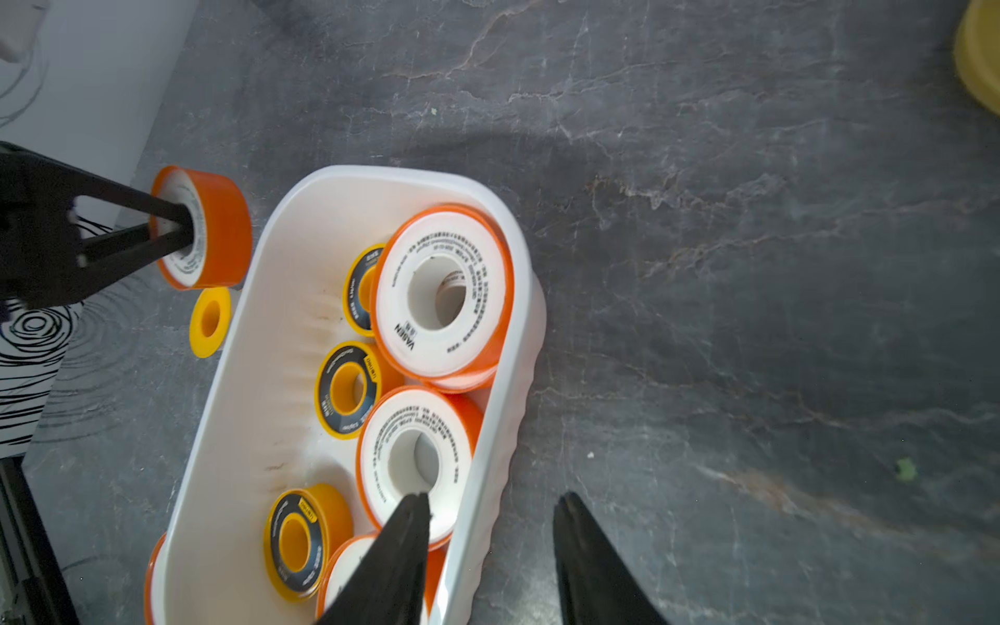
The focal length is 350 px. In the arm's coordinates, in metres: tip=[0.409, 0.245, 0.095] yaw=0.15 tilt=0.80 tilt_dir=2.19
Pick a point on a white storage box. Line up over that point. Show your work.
White storage box: at (271, 352)
Spot straight below the gripper: (566, 462)
Offset right in the image ≈ -0.160 m
Offset up in the image ≈ 0.052 m
Image right, in the arm's axes = (cos(yaw), sin(yaw)) = (cos(0.15), sin(0.15)) = (0.989, 0.149)
Image up, in the arm's axes = (-sin(yaw), cos(yaw)) = (-0.149, 0.989)
Move = offset right × image right + offset up × image up = -0.160 × (0.989, 0.149) + 0.052 × (-0.149, 0.989) = (-0.166, 0.028) m
Target = tip + move = (0.409, 0.245) + (-0.166, 0.028) = (0.243, 0.273) m
Length of the move = √((-0.166)² + 0.028²) = 0.168 m
Lined up already (within 0.02 m)? 0.168 ≥ 0.02, so no
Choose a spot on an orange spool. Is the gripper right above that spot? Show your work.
Orange spool: at (414, 460)
Spot straight below the gripper: (566, 462)
Offset right in the image ≈ -0.076 m
Offset up in the image ≈ -0.002 m
Image right, in the arm's axes = (cos(yaw), sin(yaw)) = (cos(0.15), sin(0.15)) = (0.989, 0.149)
Image up, in the arm's axes = (-sin(yaw), cos(yaw)) = (-0.149, 0.989)
Move = offset right × image right + offset up × image up = -0.076 × (0.989, 0.149) + (-0.002) × (-0.149, 0.989) = (-0.075, -0.013) m
Target = tip + move = (0.409, 0.245) + (-0.075, -0.013) = (0.334, 0.232) m
Length of the move = √((-0.075)² + (-0.013)²) = 0.076 m
Lined up (within 0.02 m)? 0.076 ≥ 0.02, so no
